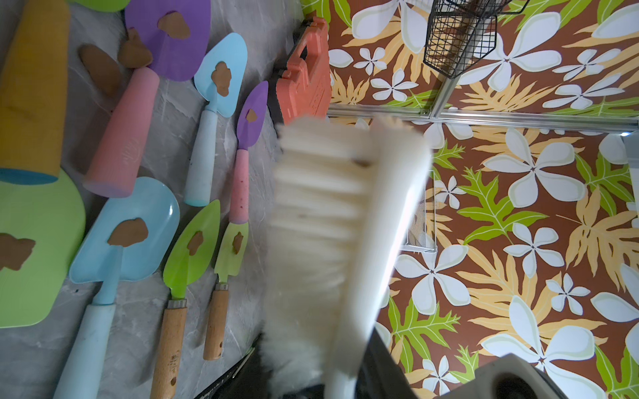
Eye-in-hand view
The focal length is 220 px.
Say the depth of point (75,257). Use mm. 157 millimetres
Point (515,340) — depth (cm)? 60.8 centimetres
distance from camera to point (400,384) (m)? 0.060 metres
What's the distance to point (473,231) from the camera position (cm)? 69.2 centimetres
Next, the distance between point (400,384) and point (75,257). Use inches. 8.5 inches
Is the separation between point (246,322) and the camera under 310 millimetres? No
